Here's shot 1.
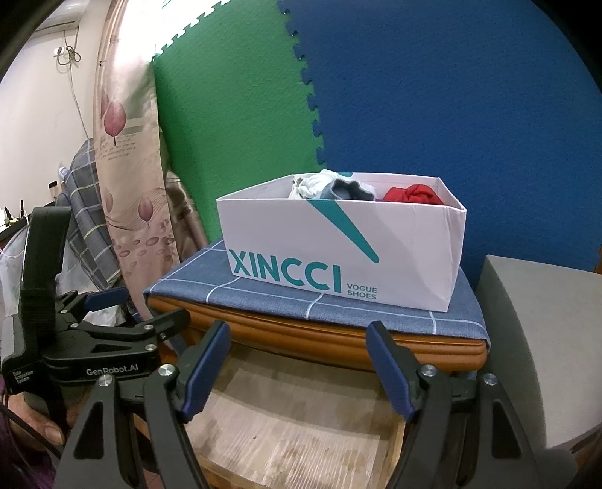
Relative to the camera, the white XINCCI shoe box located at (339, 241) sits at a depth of 22.5 centimetres.
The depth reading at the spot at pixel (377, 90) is 40.0 centimetres.
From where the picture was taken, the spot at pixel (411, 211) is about 17.9 centimetres away.
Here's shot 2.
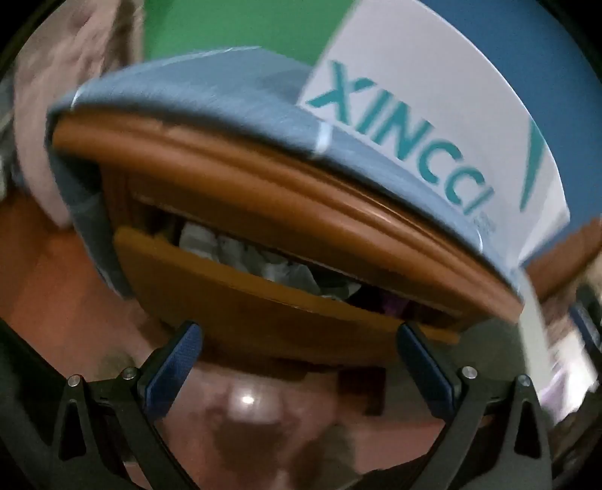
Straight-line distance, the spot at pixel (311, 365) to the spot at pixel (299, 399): 4.0 centimetres.
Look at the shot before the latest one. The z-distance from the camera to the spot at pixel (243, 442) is 28.3 centimetres.
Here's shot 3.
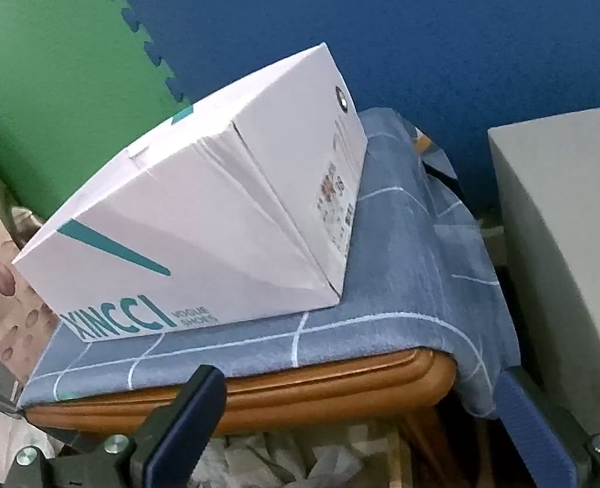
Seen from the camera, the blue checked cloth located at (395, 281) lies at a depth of 18.8 centimetres.
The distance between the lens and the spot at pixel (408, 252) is 20.4 centimetres.
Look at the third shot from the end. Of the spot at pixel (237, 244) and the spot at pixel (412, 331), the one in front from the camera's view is the spot at pixel (412, 331).
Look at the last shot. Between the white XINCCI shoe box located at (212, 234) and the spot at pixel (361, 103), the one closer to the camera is the white XINCCI shoe box located at (212, 234).
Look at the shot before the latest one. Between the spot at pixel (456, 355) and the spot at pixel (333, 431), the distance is 24.6 centimetres.
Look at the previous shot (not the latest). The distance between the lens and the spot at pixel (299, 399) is 20.2 centimetres.
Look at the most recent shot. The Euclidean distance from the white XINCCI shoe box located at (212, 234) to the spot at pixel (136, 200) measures 4.4 centimetres.
